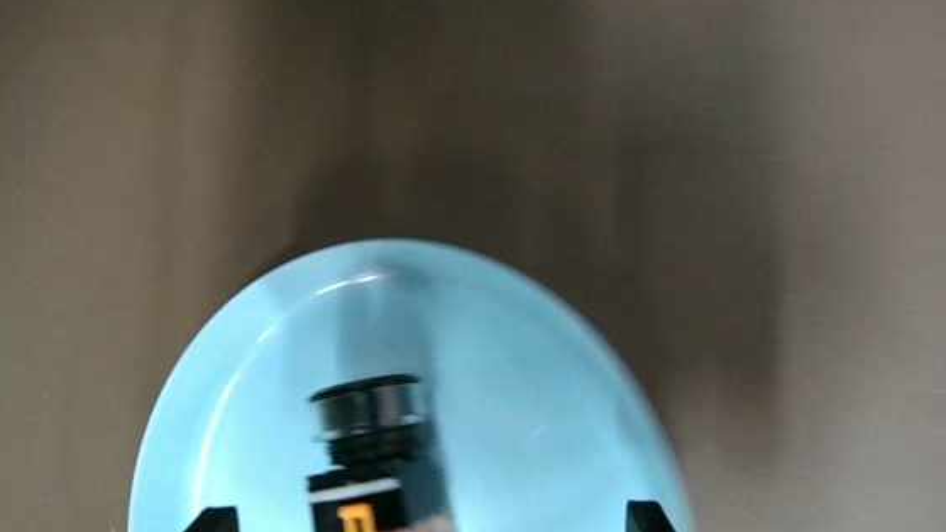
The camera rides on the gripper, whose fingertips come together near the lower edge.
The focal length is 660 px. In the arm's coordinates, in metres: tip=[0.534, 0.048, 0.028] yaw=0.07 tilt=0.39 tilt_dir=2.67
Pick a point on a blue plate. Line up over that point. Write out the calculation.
Blue plate: at (549, 431)
Going straight down, the gripper lands at: (487, 486)
Offset right in the picture ≈ 0.019 m
Offset up in the picture ≈ 0.017 m
Picture right, in the arm's axes = (cos(yaw), sin(yaw)) = (cos(0.07), sin(0.07)) = (0.998, 0.070)
Picture up, in the arm's axes = (-sin(yaw), cos(yaw)) = (-0.070, 0.998)
Move = offset right × picture right + offset up × picture up = 0.019 × (0.998, 0.070) + 0.017 × (-0.070, 0.998) = (0.018, 0.018) m
New position = tip + move = (0.534, 0.048) + (0.018, 0.018) = (0.552, 0.066) m
Distance to move = √(0.018² + 0.018²) = 0.025 m
Lined up to begin with (within 0.02 m)? 0.025 ≥ 0.02, so no
